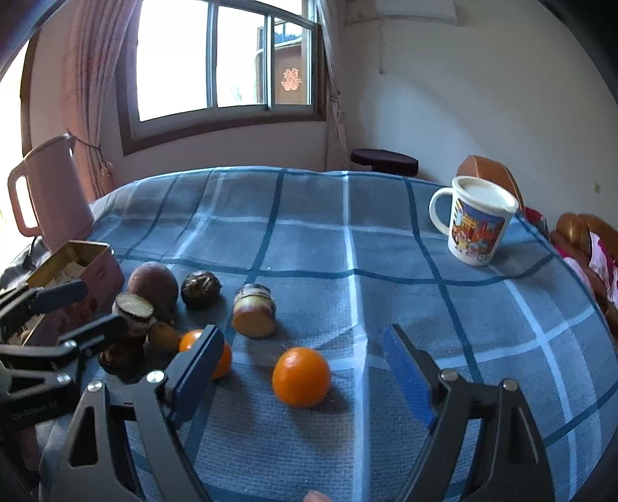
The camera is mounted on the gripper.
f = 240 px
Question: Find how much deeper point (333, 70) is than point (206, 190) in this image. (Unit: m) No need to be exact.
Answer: 1.31 m

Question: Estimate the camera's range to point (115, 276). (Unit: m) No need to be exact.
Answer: 0.22 m

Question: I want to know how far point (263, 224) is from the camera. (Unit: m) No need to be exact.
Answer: 0.32 m

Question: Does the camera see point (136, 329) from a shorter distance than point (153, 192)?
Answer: yes

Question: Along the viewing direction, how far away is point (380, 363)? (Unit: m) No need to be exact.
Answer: 0.15 m

